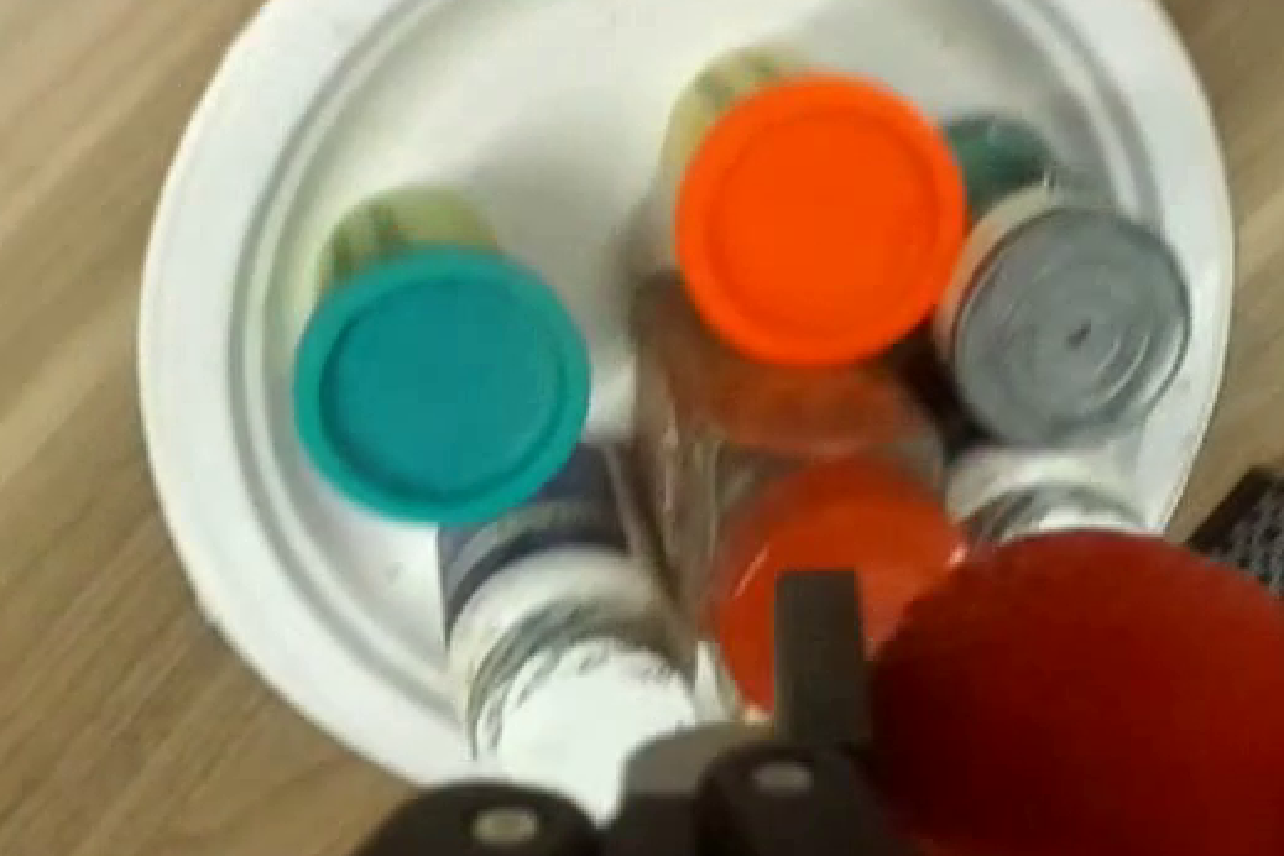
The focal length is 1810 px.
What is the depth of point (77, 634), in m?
0.376
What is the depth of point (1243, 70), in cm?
37.9
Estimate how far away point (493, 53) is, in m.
0.341
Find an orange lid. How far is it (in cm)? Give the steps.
Position in the image: (825, 216)
Opposite edges: (676, 221), (966, 221)
Apparent size = 966 - 676 = 290 px
True size ≈ 5.0 cm
Depth = focal length × true size / apparent size = 1810 × 5.0 / 290 = 31.2 cm
